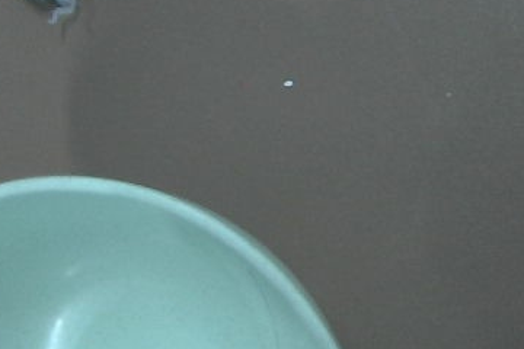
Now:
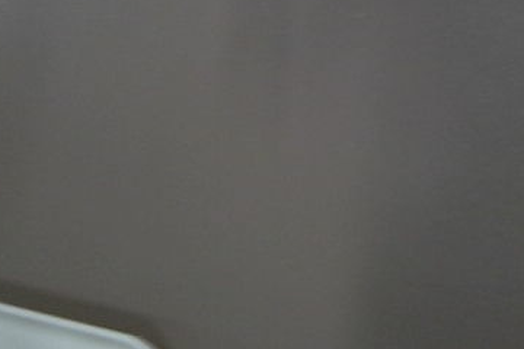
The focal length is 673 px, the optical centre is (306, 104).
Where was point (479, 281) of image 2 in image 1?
out of view
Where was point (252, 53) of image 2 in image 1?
out of view
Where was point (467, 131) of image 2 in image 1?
out of view
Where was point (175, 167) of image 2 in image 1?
out of view
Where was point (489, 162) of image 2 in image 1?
out of view
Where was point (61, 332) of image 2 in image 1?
out of view
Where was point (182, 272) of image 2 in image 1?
out of view
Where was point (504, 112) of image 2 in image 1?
out of view
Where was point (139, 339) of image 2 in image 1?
out of view
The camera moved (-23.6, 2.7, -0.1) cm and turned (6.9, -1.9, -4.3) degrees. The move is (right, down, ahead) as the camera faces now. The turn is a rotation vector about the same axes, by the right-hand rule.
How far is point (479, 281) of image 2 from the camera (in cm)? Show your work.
Match in image 1: out of view, so can't triangulate
Depth ≈ 30.5 cm
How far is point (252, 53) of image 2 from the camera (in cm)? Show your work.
Match in image 1: out of view, so can't triangulate
Depth ≈ 35.7 cm
